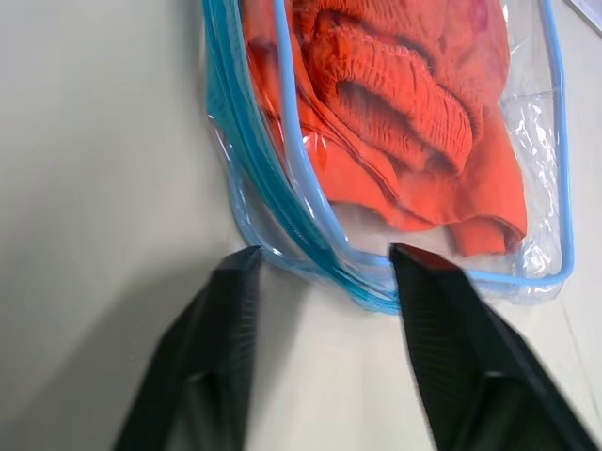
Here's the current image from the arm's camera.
Of the point at <454, 322> and the point at <296, 142>, nearest the camera position is the point at <454, 322>.
The camera is separated from the blue edging at <310, 240> by 4.0 inches.
The point at <334, 88> lies at roughly 4.4 inches from the camera.
Comparing how far the point at <13, 261> and the point at <229, 176> are from the camera, the nearer is the point at <13, 261>.
